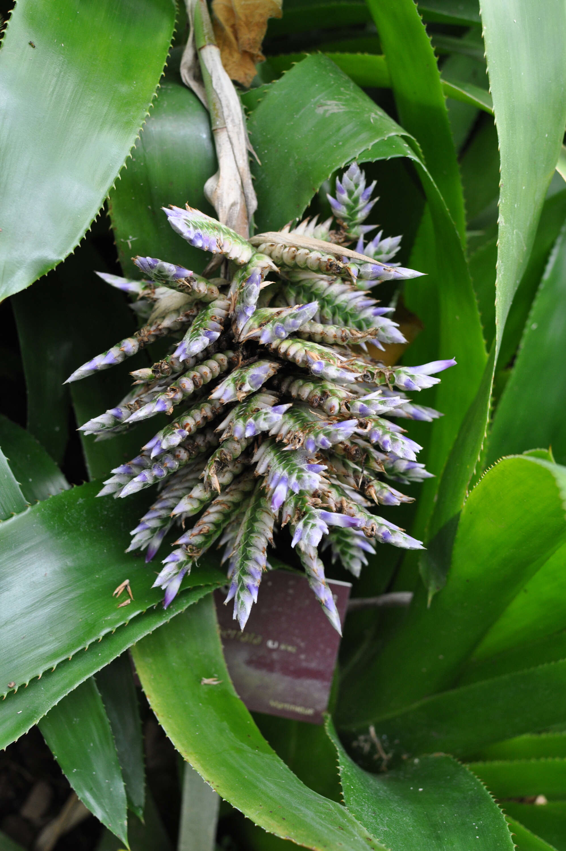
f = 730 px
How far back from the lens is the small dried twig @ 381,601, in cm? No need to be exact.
Looks like 38 centimeters.
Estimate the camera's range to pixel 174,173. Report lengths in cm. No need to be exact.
30 centimeters or so.
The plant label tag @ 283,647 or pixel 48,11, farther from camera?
The plant label tag @ 283,647 is more distant.
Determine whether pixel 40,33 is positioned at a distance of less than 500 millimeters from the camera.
Yes.
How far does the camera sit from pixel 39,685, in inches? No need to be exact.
Roughly 10 inches from the viewpoint.
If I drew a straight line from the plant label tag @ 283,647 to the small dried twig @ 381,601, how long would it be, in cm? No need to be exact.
Looks like 7 centimeters.
